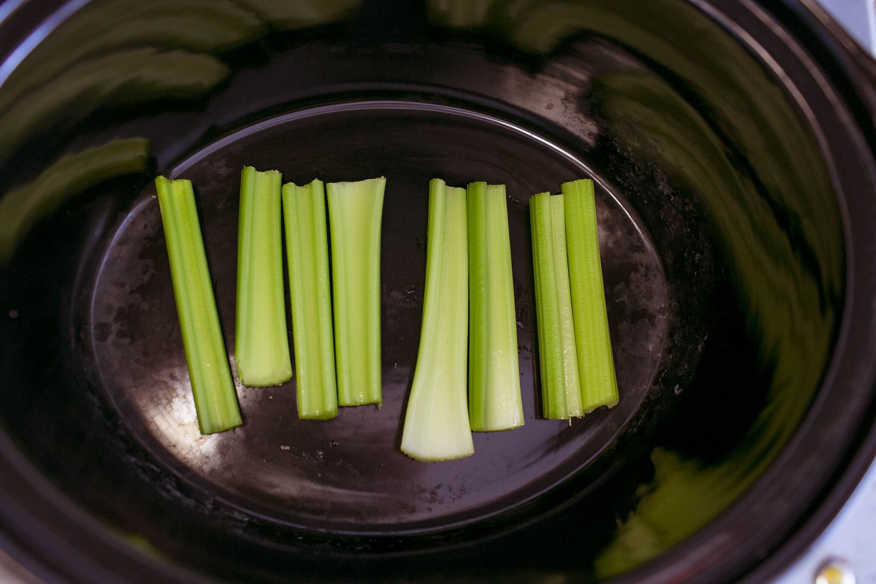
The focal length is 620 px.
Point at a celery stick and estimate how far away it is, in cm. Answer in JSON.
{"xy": [443, 339], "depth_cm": 25.3}
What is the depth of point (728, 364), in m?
0.251
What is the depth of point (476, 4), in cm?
24.6
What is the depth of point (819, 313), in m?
0.213
